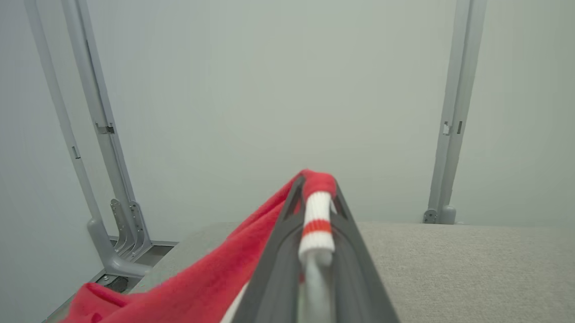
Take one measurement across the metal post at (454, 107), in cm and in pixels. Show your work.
True size ≈ 6.9 cm
Opposite edges: (442, 106), (468, 110)
Apparent size = √((468 − 442)² + (110 − 106)²) = 26 px
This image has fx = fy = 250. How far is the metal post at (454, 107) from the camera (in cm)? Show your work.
Distance from the camera = focal length × true size / apparent size = 250 × 6.9 / 26 = 66.3 cm
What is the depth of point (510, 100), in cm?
62.7
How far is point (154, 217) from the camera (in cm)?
85.5
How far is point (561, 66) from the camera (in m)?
0.58
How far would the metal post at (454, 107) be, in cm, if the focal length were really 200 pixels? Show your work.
Distance from the camera = focal length × true size / apparent size = 200 × 6.9 / 26 = 53.1 cm
